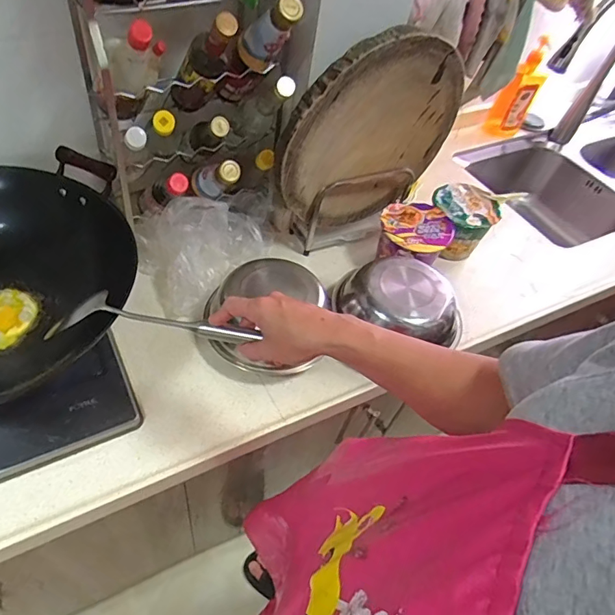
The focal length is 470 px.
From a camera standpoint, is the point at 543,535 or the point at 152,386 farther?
the point at 152,386

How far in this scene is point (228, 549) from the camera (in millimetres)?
1329

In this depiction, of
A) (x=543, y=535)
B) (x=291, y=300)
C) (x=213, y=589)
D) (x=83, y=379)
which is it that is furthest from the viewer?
(x=213, y=589)

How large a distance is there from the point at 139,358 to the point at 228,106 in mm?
506

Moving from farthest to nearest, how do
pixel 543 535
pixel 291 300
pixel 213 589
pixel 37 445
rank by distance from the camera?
pixel 213 589 > pixel 37 445 > pixel 291 300 > pixel 543 535

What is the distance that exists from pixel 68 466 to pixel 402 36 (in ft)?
2.676

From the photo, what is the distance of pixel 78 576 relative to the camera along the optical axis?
3.008 ft

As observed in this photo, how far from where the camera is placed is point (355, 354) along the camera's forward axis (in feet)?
1.627

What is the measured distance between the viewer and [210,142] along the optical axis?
82.8 cm

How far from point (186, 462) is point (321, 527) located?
28.3 centimetres

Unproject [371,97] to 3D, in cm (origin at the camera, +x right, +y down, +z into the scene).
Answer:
(10.1, -34.6, 81.0)

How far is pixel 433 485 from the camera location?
32.2 cm

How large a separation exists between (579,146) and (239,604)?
69.14 inches

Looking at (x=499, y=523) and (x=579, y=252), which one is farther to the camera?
(x=579, y=252)

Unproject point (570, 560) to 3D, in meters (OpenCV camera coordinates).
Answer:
(0.111, 0.109, 0.216)

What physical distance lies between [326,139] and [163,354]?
46.5cm

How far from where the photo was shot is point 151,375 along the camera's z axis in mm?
768

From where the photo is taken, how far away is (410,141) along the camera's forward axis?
947 mm

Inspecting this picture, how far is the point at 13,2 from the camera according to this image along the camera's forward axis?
2.229ft

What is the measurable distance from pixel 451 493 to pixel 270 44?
2.276ft

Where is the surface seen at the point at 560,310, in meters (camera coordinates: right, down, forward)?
(0.492, 0.008, 1.010)

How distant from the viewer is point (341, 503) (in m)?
0.460

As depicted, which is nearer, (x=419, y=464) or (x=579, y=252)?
(x=419, y=464)
